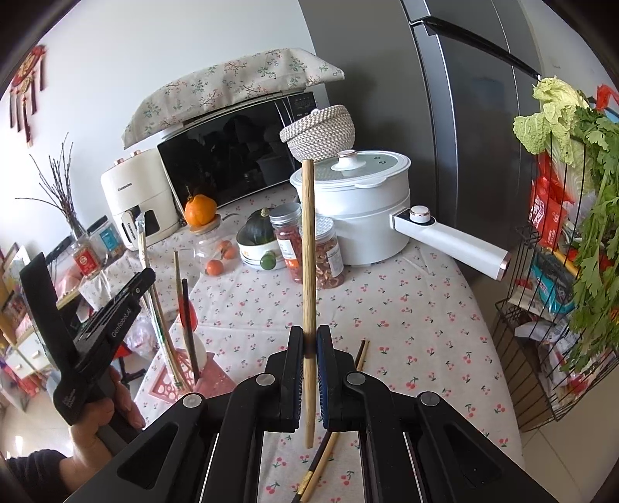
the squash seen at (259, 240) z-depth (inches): 19.5
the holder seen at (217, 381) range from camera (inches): 9.7
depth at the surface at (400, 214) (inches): 14.6
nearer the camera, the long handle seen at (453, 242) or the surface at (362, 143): long handle seen at (453, 242)
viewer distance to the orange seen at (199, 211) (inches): 18.7
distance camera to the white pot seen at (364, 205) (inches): 14.3
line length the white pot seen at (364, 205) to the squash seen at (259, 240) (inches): 9.3
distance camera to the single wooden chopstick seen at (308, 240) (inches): 4.6
